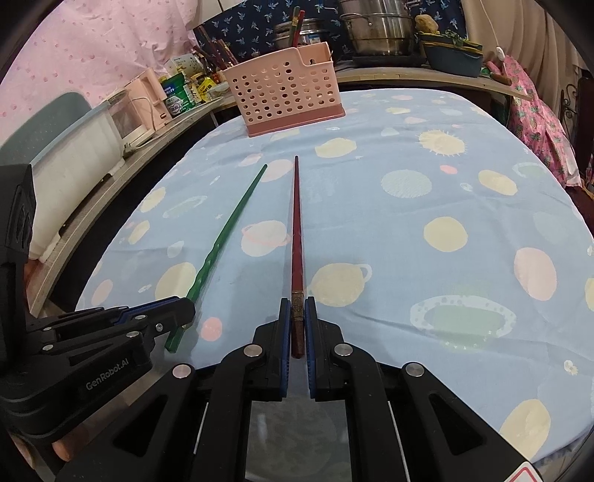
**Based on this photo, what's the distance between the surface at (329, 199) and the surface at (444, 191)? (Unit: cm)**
It's about 10.9 centimetres.

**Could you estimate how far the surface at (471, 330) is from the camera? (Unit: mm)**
Close to 100 millimetres.

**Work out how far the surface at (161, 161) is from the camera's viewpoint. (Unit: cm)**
I'd say 53.4 centimetres.

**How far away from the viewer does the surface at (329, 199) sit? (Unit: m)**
I'd estimate 0.207 metres.

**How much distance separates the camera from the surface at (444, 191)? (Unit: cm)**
About 17.3 centimetres from the camera.

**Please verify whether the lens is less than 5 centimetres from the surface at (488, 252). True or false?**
False

